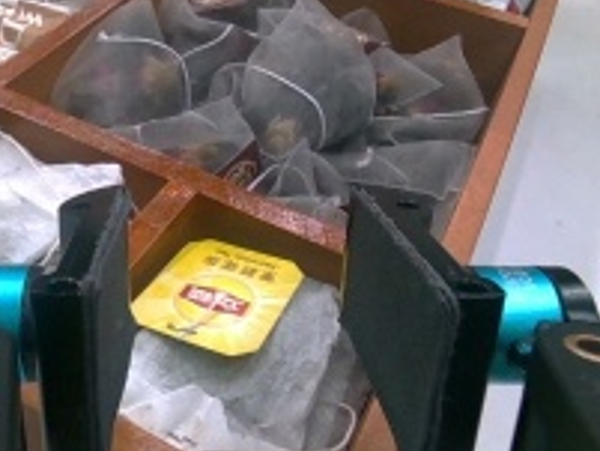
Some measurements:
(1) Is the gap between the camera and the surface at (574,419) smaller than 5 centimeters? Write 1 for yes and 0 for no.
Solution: 0
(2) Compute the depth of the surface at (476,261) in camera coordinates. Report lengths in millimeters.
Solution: 224 millimeters
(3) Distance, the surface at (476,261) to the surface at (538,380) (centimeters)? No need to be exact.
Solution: 15 centimeters
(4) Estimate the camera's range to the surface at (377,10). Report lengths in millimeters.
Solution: 240 millimeters
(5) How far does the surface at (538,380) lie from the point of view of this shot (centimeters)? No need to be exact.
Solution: 8 centimeters
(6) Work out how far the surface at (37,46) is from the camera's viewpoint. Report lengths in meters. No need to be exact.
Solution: 0.18 meters
